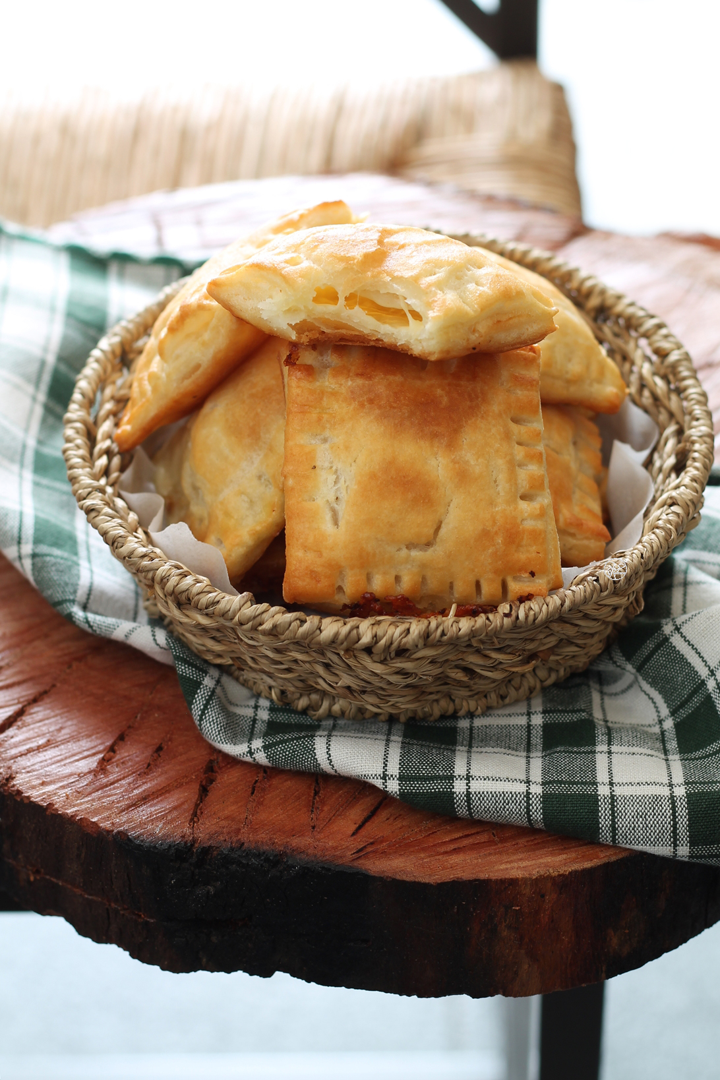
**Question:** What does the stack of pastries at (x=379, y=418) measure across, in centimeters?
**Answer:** 15.7 cm

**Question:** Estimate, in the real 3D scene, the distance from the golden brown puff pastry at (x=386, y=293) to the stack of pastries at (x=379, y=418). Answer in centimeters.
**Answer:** 4.1 cm

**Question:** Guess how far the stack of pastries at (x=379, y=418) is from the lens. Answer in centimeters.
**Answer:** 49.5 cm

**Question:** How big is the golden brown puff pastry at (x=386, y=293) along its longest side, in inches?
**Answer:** 4.3 in

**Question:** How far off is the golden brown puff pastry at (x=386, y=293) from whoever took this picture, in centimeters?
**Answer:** 48.3 cm

